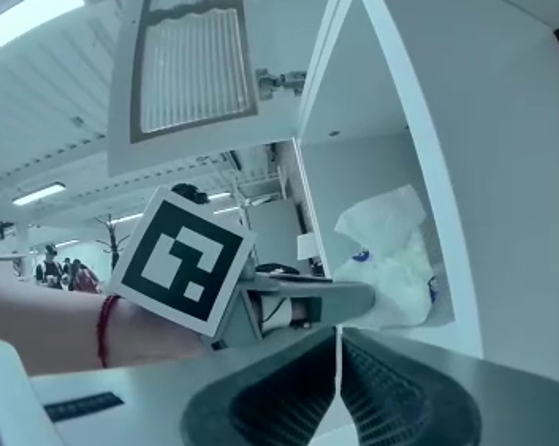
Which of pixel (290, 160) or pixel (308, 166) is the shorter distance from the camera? pixel (308, 166)
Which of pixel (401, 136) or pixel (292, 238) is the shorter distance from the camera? pixel (401, 136)
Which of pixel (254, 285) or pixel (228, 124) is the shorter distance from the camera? pixel (254, 285)
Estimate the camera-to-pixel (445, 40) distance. approximately 8.0cm
